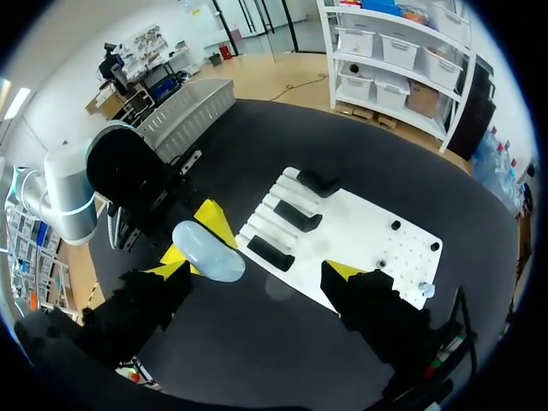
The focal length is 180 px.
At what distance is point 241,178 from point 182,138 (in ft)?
0.671

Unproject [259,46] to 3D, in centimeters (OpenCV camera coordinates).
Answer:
(-6.8, -317.1, 274.7)

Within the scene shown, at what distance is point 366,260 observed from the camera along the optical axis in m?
0.198

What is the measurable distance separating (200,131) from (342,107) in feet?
4.941

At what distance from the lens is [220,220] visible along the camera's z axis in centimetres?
13.5

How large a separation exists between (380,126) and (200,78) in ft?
11.071

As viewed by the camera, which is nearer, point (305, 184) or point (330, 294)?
point (330, 294)

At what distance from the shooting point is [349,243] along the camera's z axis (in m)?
0.216

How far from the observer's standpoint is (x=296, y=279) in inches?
8.41

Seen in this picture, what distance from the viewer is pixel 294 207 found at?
0.241m

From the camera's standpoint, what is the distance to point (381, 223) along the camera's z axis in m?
0.214

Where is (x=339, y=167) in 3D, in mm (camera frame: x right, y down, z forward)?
(128, -55, 283)

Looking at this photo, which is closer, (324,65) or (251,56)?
(324,65)

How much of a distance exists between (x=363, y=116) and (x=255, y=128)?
1437 millimetres

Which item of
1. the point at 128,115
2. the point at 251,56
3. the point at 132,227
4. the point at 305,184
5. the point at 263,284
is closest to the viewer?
the point at 132,227

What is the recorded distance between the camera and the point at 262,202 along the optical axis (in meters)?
0.281

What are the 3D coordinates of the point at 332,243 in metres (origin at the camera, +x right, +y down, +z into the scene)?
(0.092, 0.058, 0.223)

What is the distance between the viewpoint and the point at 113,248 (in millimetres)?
333

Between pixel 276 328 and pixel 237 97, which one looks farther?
pixel 237 97

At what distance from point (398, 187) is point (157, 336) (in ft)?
1.598

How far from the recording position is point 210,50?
3206 mm

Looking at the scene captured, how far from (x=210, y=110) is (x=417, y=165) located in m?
0.490

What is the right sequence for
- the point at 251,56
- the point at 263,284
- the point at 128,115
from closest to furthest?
1. the point at 263,284
2. the point at 128,115
3. the point at 251,56
